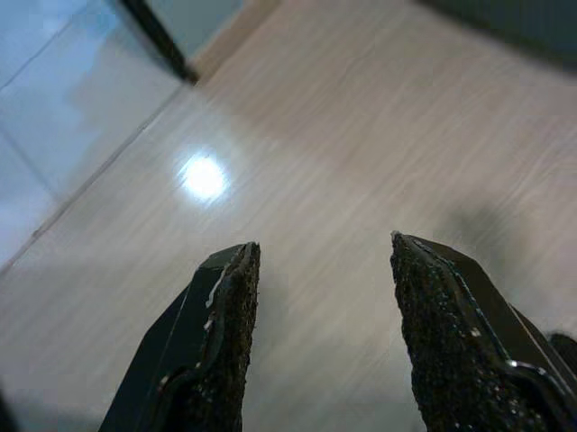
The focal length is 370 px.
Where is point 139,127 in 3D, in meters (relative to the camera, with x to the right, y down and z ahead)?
(-0.374, -0.219, 0.910)

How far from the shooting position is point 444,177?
67.0 cm

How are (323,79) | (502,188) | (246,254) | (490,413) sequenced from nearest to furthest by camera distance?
(490,413), (246,254), (502,188), (323,79)

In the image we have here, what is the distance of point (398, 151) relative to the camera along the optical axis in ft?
2.317

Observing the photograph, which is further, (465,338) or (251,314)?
(251,314)

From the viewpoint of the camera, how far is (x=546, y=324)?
56.4 centimetres

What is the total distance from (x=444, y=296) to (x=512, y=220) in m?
0.645

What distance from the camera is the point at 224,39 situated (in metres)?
0.869

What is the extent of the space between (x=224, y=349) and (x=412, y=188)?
654 mm

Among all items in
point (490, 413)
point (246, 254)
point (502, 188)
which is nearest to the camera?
point (490, 413)

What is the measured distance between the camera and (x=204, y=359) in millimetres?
64

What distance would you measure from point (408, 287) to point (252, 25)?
93.8 cm

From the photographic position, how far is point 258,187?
76.4 centimetres

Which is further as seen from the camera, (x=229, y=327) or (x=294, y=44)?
(x=294, y=44)

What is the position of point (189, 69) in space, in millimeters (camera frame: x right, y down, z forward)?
(-237, -344, 864)

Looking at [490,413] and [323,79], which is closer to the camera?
[490,413]

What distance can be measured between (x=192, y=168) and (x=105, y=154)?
0.257 metres

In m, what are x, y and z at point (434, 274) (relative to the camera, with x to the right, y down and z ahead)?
(0.031, 0.013, 0.078)

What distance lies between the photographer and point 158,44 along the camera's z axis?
0.785 m

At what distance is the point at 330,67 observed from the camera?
2.653 ft

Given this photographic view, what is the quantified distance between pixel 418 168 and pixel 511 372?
668 millimetres

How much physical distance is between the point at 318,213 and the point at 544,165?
404mm

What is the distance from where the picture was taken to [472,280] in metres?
0.075
